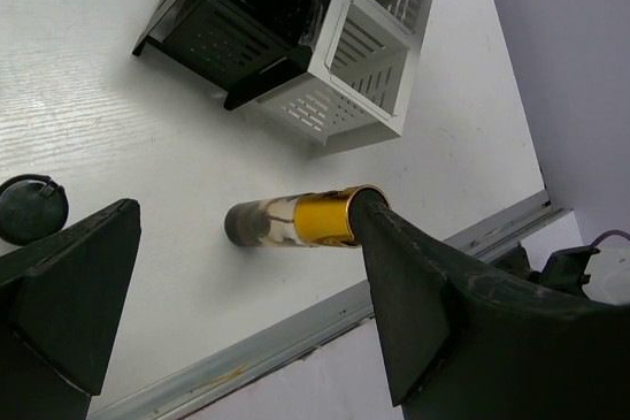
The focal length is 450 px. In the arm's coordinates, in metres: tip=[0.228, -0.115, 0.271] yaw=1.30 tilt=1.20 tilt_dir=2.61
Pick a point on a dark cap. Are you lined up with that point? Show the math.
Dark cap: pixel (25, 208)
Going straight down, the gripper lands at: (82, 241)
Gap right in the picture ≈ -0.052 m
Gap up in the picture ≈ 0.012 m
Picture right, in the arm's axes = (cos(yaw), sin(yaw)) = (cos(1.30), sin(1.30)) = (0.267, 0.964)
Picture up, in the arm's axes = (-sin(yaw), cos(yaw)) = (-0.964, 0.267)
Move = gap right * picture right + gap up * picture up = -0.052 * (0.267, 0.964) + 0.012 * (-0.964, 0.267) = (-0.025, -0.047) m
Target = tip + move = (0.228, -0.115) + (-0.025, -0.047) = (0.203, -0.162) m
Distance to move = sqrt((-0.025)^2 + (-0.047)^2) = 0.053 m
Lined up (within 0.02 m)? 0.053 >= 0.02, so no
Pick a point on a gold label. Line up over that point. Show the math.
Gold label: pixel (308, 220)
Going straight down, the gripper lands at: (82, 241)
Gap right in the picture ≈ 0.128 m
Gap up in the picture ≈ 0.014 m
Picture right, in the arm's axes = (cos(yaw), sin(yaw)) = (cos(1.30), sin(1.30)) = (0.267, 0.964)
Picture up, in the arm's axes = (-sin(yaw), cos(yaw)) = (-0.964, 0.267)
Move = gap right * picture right + gap up * picture up = 0.128 * (0.267, 0.964) + 0.014 * (-0.964, 0.267) = (0.021, 0.127) m
Target = tip + move = (0.228, -0.115) + (0.021, 0.127) = (0.249, 0.012) m
Distance to move = sqrt(0.021^2 + 0.127^2) = 0.129 m
Lined up before the move (within 0.02 m)? 0.129 >= 0.02, so no
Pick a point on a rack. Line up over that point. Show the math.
Rack: pixel (193, 28)
Going straight down, the gripper lands at: (82, 241)
Gap right in the picture ≈ 0.051 m
Gap up in the picture ≈ 0.161 m
Picture right, in the arm's axes = (cos(yaw), sin(yaw)) = (cos(1.30), sin(1.30)) = (0.267, 0.964)
Picture up, in the arm's axes = (-sin(yaw), cos(yaw)) = (-0.964, 0.267)
Move = gap right * picture right + gap up * picture up = 0.051 * (0.267, 0.964) + 0.161 * (-0.964, 0.267) = (-0.142, 0.092) m
Target = tip + move = (0.228, -0.115) + (-0.142, 0.092) = (0.086, -0.023) m
Distance to move = sqrt((-0.142)^2 + 0.092^2) = 0.169 m
Lined up before the move (within 0.02 m)? 0.169 >= 0.02, so no
